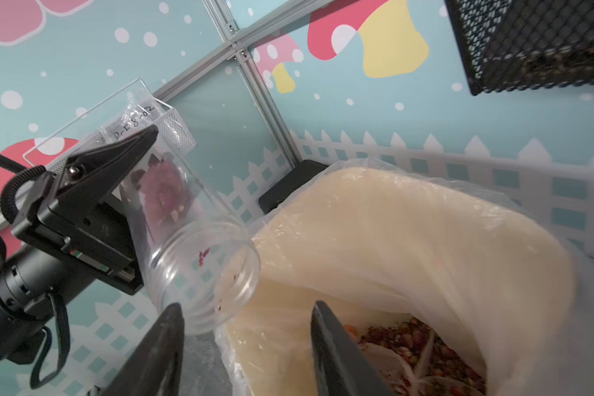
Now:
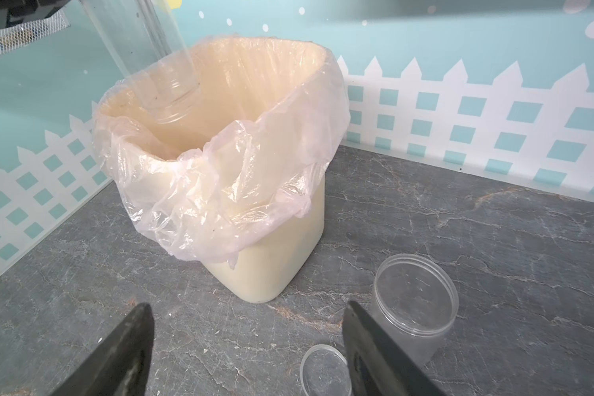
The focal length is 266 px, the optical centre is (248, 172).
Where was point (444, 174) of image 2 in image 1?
out of view
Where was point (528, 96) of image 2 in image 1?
out of view
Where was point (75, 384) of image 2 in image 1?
on the gripper
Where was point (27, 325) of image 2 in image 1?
out of view
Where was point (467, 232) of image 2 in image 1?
out of view
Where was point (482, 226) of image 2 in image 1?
out of view
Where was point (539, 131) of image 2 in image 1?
out of view
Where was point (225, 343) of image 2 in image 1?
out of view
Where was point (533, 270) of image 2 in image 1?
out of view
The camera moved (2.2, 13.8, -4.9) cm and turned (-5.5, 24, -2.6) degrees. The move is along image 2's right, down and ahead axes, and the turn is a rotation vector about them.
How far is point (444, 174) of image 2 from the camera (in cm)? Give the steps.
Match in image 1: out of view, so can't triangulate
Depth by eye ≈ 45.4 cm
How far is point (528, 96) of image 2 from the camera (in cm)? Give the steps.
Match in image 1: out of view, so can't triangulate
Depth by eye ≈ 38.2 cm
